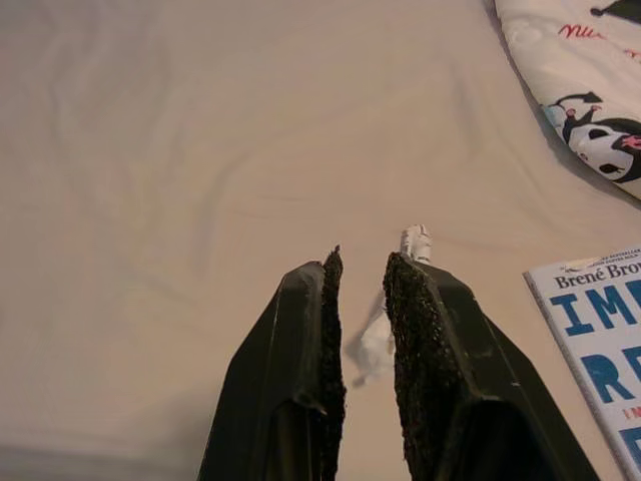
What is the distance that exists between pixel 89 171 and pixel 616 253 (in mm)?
586

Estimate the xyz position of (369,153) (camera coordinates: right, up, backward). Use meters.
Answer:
(0.059, 0.101, -0.494)

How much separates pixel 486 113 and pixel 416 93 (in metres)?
0.10

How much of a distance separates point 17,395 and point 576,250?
1.785 ft

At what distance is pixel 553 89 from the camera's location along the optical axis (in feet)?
1.76

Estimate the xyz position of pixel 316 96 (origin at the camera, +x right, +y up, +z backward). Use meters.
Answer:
(-0.005, 0.194, -0.559)

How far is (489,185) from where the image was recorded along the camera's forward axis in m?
0.47

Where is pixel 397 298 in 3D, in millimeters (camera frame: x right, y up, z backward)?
(18, -15, -95)

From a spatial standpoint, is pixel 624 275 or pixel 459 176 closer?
pixel 624 275

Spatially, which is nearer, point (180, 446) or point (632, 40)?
point (180, 446)

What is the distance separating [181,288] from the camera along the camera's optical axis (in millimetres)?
393

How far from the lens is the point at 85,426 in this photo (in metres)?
0.33

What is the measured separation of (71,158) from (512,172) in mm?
535

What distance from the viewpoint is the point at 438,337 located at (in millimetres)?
68

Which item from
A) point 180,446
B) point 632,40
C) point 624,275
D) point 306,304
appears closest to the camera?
point 306,304

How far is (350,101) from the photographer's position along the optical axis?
55.4 cm

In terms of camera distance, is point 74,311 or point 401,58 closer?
point 74,311

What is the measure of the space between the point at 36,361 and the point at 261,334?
1.275ft

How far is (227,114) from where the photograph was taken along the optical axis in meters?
0.54

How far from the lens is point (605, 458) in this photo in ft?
1.03

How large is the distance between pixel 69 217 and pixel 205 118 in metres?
0.20

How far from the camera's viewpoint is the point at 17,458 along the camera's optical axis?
0.33m

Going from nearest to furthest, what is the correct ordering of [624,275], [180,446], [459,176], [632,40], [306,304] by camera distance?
1. [306,304]
2. [180,446]
3. [624,275]
4. [459,176]
5. [632,40]
